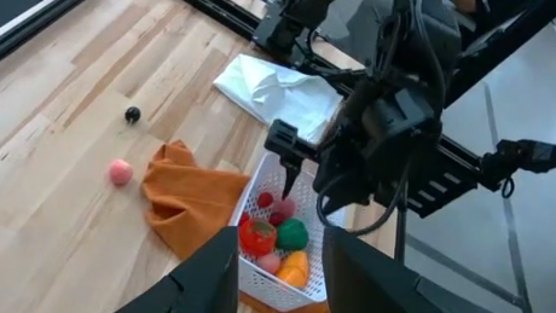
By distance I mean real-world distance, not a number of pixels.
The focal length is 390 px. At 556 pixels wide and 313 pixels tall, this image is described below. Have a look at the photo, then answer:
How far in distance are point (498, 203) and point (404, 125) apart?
112.14 inches

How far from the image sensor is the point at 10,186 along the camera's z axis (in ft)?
1.546

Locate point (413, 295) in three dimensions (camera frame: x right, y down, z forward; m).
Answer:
(0.023, 0.024, 0.068)

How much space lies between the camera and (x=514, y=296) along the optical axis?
2301 millimetres

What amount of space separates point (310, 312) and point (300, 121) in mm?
383

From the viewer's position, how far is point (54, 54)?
2.039ft

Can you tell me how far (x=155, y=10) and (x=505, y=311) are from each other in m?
2.345

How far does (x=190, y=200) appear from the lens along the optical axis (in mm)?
566

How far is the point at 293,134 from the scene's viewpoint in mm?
492

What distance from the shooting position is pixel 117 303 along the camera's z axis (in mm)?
454

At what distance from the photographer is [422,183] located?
3.423 feet

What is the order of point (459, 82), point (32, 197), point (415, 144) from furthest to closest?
1. point (459, 82)
2. point (32, 197)
3. point (415, 144)

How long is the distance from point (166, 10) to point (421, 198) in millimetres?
790

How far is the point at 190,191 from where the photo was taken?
0.581 meters

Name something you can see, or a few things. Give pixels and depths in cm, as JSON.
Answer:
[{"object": "container", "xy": [273, 284], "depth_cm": 48.1}]

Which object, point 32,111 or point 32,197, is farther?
point 32,111

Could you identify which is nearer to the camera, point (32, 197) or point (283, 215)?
point (32, 197)

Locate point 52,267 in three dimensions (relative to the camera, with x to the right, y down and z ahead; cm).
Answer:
(-27.0, 13.3, 44.2)
